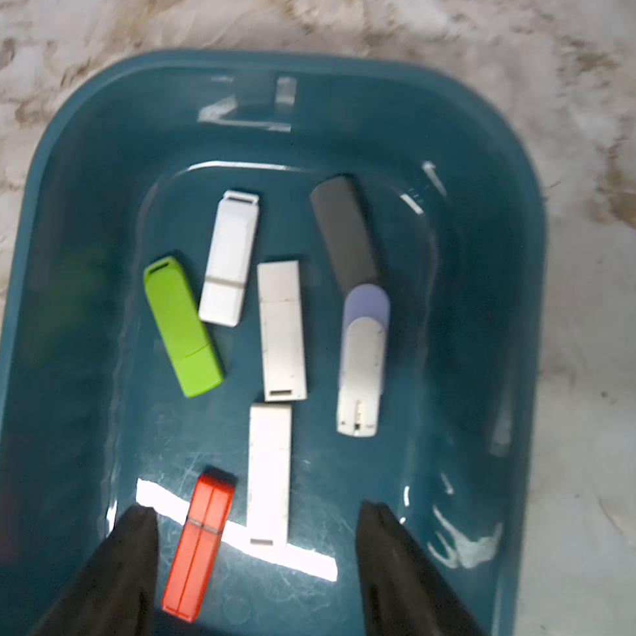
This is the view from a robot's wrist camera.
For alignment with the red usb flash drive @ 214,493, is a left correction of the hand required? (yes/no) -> yes
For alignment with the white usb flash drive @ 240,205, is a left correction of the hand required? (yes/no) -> yes
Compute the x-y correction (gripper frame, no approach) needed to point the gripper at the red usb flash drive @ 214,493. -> 21 millimetres to the left, 75 millimetres down
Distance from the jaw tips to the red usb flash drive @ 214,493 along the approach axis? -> 68 millimetres
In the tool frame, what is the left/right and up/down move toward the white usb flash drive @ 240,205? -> 10 millimetres to the left, 28 millimetres up
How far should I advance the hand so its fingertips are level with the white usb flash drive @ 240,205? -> 125 millimetres
